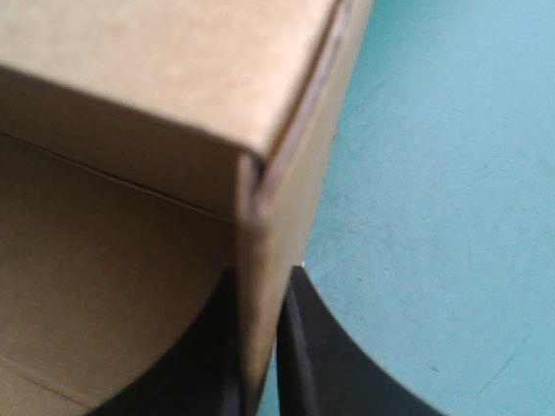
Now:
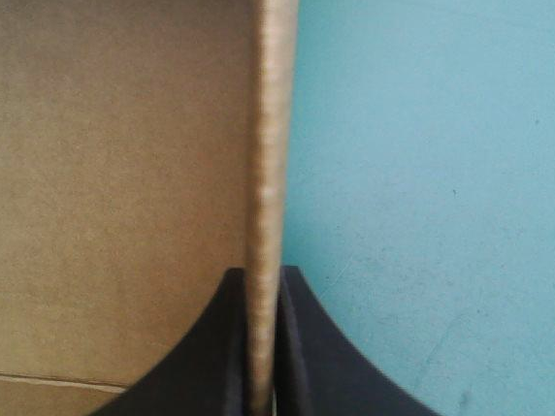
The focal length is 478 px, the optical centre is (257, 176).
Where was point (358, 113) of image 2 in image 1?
[544, 14]
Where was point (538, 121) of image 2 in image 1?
out of view
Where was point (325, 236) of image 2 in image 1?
[486, 118]
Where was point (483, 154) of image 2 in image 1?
out of view
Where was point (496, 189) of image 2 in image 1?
out of view
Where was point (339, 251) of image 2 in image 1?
[502, 139]
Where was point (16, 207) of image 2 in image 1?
out of view
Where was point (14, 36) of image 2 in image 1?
out of view
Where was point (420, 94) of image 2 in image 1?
out of view
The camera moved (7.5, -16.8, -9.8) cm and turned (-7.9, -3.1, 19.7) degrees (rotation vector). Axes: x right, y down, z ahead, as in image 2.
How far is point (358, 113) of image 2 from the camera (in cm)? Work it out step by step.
Same point in image 1: (544, 14)
Lens distortion: small
Without the rotation = (544, 14) rotated by (7.9, 3.1, -19.7) degrees = (511, -174)
Disparity in y = -174 - 113 = -287 px
Pixels from centre = -174 - 176 = -350 px
Depth = (focal length * move down - pixels from centre * move ahead) / disparity = (478 * (-16.8) - (-350) * (-9.8)) / (-287) = (-8030.4 - 3430) / (-287) = -11460.4 / (-287) = 39.9 cm
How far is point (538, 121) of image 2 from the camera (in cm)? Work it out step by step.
Same point in image 1: out of view, so can't triangulate
Depth ≈ 37.8 cm
